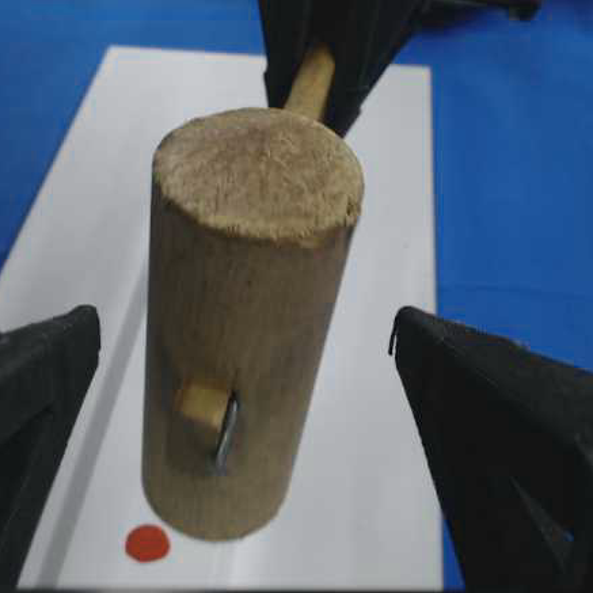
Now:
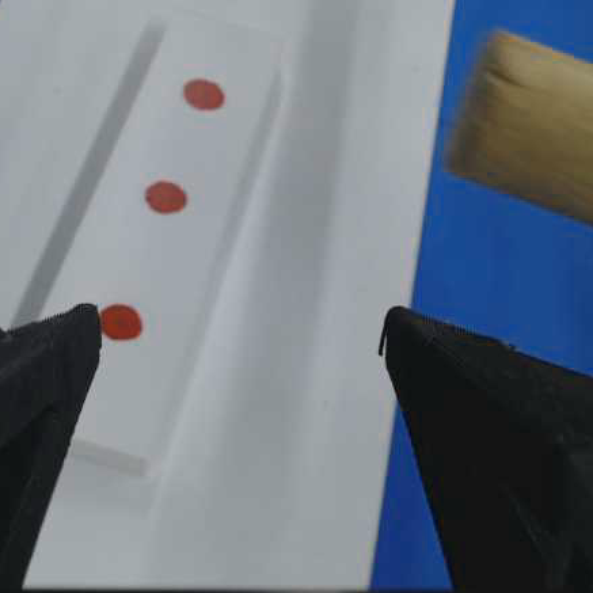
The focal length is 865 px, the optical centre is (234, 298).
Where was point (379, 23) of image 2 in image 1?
[366, 212]
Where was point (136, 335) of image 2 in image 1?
[167, 555]
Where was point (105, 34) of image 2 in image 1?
[110, 267]
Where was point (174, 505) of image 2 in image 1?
out of view
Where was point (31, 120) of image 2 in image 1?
hidden
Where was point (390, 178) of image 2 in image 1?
hidden
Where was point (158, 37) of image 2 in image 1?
hidden
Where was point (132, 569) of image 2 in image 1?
out of view
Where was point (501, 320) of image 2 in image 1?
hidden
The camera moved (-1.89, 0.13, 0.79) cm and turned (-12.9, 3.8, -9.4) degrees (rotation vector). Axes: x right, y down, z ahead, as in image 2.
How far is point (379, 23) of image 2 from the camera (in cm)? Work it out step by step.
In image 1: (366, 212)
Lens distortion: small
With the camera's turn undone = (366, 212) rotated by (12.9, -3.8, 9.4) degrees = (342, 29)
Parallax in x = 342 - 379 = -37 px
Pixels from centre = 342 - 234 = 108 px
Depth = (focal length · move right - pixels from centre · move ahead) / parallax = (865 · (-1.89) - 108 · 0.79) / (-37) = (-1634.85 - 85.32) / (-37) = -1720.17 / (-37) = 46.5 cm
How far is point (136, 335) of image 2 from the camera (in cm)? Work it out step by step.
In image 1: (167, 555)
Lens distortion: small
With the camera's turn undone = (167, 555) rotated by (12.9, -3.8, 9.4) degrees = (88, 337)
Parallax in x = 88 - 136 = -48 px
Pixels from centre = 88 - 234 = -146 px
Depth = (focal length · move right - pixels from centre · move ahead) / parallax = (865 · (-1.89) - (-146) · 0.79) / (-48) = (-1634.85 - (-115.34)) / (-48) = -1519.51 / (-48) = 31.7 cm
